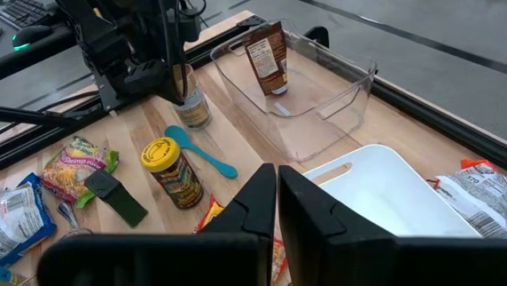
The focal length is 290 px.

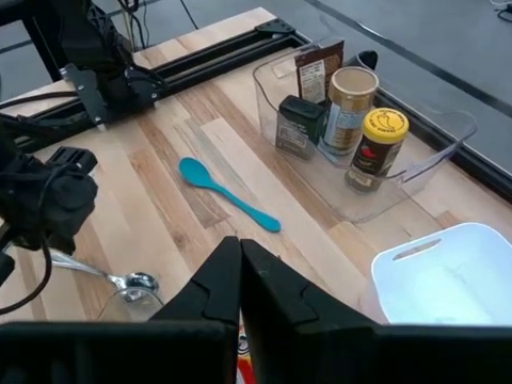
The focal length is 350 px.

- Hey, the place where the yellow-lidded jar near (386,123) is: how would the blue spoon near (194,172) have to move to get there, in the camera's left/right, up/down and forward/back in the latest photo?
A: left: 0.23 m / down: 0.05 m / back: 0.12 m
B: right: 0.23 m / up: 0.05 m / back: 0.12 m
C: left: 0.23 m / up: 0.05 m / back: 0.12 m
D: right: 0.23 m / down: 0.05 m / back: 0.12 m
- B
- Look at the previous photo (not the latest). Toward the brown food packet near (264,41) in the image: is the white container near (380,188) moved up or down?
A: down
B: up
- B
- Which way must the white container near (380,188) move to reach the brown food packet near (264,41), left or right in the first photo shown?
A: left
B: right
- A
